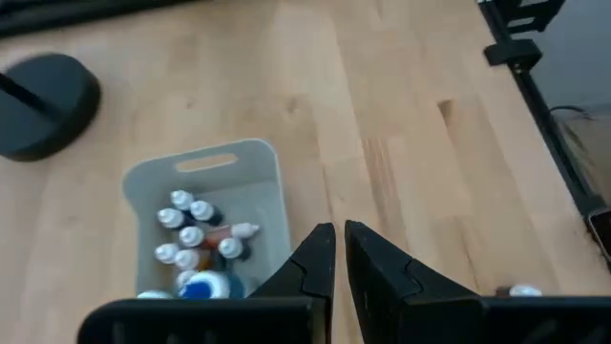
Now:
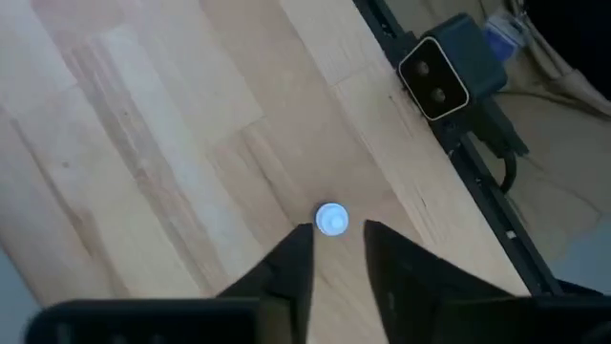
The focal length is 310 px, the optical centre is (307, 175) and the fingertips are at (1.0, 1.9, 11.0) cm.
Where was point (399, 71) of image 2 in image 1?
[588, 218]
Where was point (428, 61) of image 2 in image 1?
out of view
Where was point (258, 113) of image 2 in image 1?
[471, 211]
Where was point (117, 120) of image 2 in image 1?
[381, 186]
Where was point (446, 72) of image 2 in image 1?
out of view
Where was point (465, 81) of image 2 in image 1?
out of view
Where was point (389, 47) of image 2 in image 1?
[580, 200]
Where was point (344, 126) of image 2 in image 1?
[533, 240]
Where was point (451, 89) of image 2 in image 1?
out of view
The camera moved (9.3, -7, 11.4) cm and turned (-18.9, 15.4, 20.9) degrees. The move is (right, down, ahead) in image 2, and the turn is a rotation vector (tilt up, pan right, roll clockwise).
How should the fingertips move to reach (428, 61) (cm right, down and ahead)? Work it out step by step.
Match in image 1: out of view, so can't triangulate
Depth by eye ≈ 17.2 cm
Right of the camera = (x - centre x) · depth / focal length = (428 - 307) · 17.2 / 310 = 6.7 cm
Down from the camera = (y - centre y) · depth / focal length = (61 - 175) · 17.2 / 310 = -6.3 cm
Offset = (right, down, depth) - fingertips = (6.7, -6.3, 17.2) - (1.0, 1.9, 11.0) = (5.7, -8.2, 6.2) cm
Would closing now pinch that exact spot? no
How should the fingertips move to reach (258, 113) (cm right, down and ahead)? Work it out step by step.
Match in image 1: (471, 211)
Lens distortion: small
Corrected for the turn = (471, 211) rotated by (18.9, -15.4, -20.9) degrees = (365, 67)
Shift in x = 365 - 258 = 107 px
Pixels from centre = 365 - 307 = 58 px
Depth = (focal length · move right - pixels from centre · move ahead) / shift = (310 · 9.3 - 58 · 11.4) / 107 = (2883 - 661.2) / 107 = 2221.8 / 107 = 20.8 cm
Right of the camera = (x - centre x) · depth / focal length = (258 - 307) · 20.8 / 310 = -3.3 cm
Down from the camera = (y - centre y) · depth / focal length = (113 - 175) · 20.8 / 310 = -4.2 cm
Offset = (right, down, depth) - fingertips = (-3.3, -4.2, 20.8) - (1.0, 1.9, 11.0) = (-4.3, -6.1, 9.8) cm
Would closing now pinch that exact spot? no
